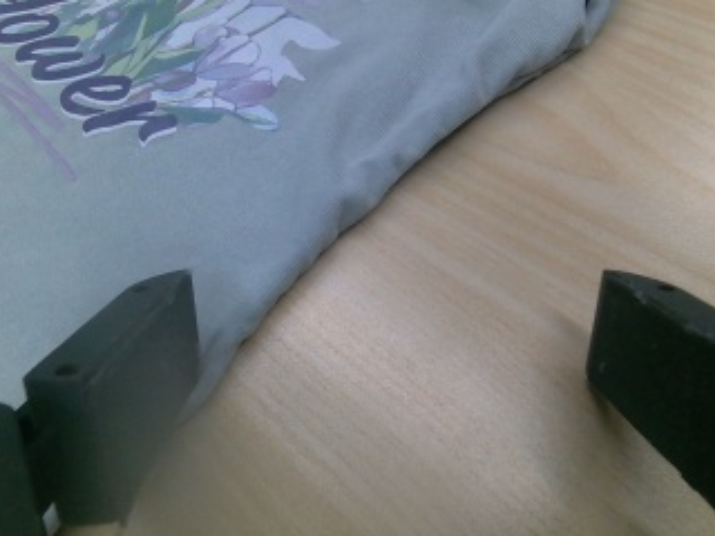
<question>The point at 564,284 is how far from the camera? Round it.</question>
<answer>Somewhere near 11cm.</answer>
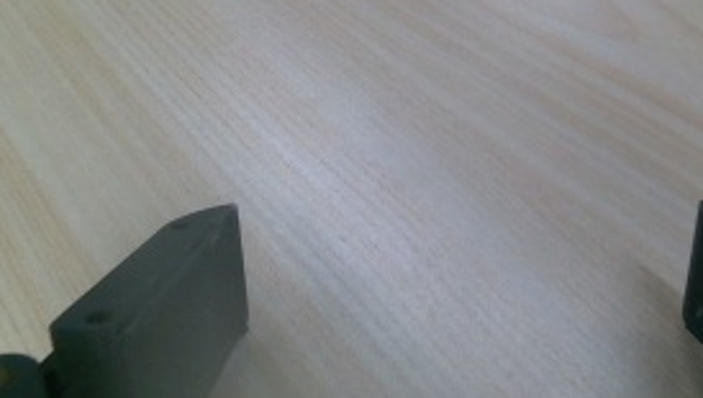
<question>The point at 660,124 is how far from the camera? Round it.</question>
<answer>Somewhere near 12cm.</answer>
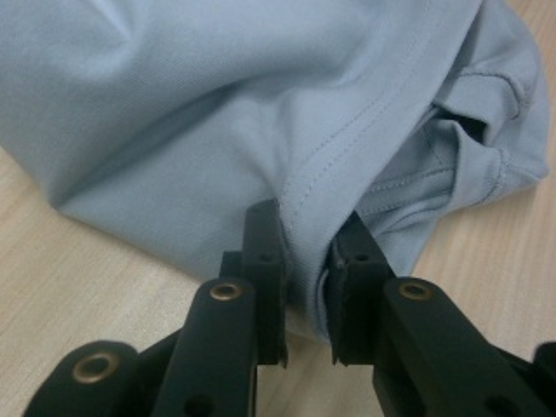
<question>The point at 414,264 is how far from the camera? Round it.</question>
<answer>Somewhere near 11cm.</answer>
